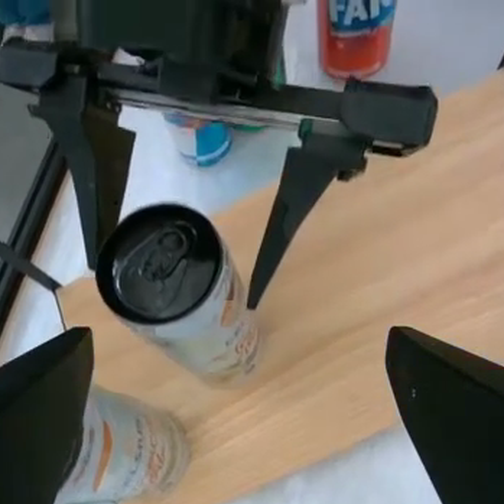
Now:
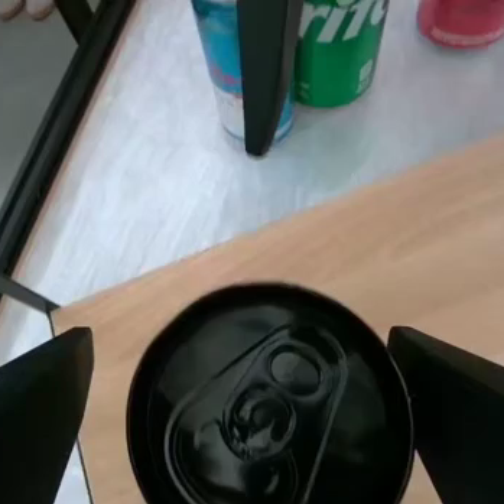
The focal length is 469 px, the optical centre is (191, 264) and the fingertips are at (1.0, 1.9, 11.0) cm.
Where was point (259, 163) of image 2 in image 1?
[207, 174]
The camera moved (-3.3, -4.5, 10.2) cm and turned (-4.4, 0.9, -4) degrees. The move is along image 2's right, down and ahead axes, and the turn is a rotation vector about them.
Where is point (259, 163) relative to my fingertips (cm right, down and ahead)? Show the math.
Match in image 1: (207, 174)
Lens distortion: small
With the camera's turn undone = (207, 174) rotated by (4.4, -0.9, 4) degrees = (207, 137)
Shift in x = 207 - 259 = -52 px
Pixels from centre = 207 - 191 = 16 px
Depth = (focal length * move right - pixels from centre * move ahead) / shift = (469 * (-3.3) - 16 * 10.2) / (-52) = (-1547.7 - 163.2) / (-52) = -1710.9 / (-52) = 32.9 cm
Right of the camera = (x - centre x) * depth / focal length = (259 - 191) * 32.9 / 469 = 4.8 cm
Down from the camera = (y - centre y) * depth / focal length = (163 - 264) * 32.9 / 469 = -7.1 cm
Offset = (right, down, depth) - fingertips = (4.8, -7.1, 32.9) - (1.0, 1.9, 11.0) = (3.8, -9.0, 21.9) cm
Between the fingers? no
